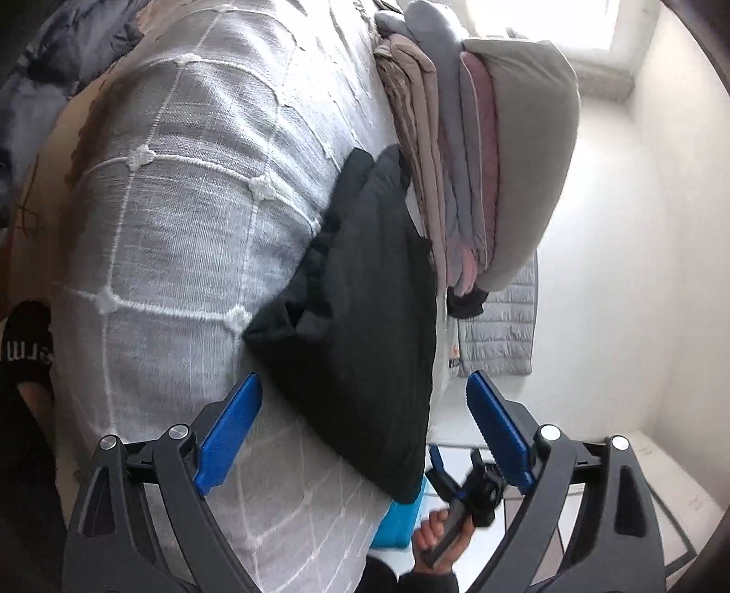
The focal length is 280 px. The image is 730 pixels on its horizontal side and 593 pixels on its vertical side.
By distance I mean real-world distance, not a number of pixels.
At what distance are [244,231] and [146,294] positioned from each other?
0.056 metres

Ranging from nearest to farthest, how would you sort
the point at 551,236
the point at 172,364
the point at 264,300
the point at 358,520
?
the point at 172,364
the point at 264,300
the point at 358,520
the point at 551,236

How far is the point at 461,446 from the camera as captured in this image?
2.057 meters

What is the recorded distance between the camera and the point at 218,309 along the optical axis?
4.53 inches

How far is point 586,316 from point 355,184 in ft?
7.627

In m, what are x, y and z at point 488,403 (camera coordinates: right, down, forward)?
(0.048, 0.039, 0.095)

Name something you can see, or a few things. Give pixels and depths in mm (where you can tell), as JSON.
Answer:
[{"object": "grey pillow", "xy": [525, 137], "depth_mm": 472}, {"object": "black folded garment", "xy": [365, 319]}, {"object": "white quilted bed", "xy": [183, 205], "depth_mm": 98}]

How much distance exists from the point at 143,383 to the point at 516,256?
0.951 meters

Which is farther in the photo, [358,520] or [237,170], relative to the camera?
[358,520]

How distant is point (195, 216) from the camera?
103 mm

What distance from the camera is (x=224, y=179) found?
11.1 centimetres

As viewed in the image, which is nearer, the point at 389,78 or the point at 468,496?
the point at 468,496

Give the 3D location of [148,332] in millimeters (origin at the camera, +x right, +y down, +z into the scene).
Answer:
(-87, 13, 90)

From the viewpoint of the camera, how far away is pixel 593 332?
5.526ft

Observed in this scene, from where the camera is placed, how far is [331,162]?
0.210 metres

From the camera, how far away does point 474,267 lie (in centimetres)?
89.1

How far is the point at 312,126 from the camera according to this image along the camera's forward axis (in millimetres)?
171

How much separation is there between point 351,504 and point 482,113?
0.730 meters
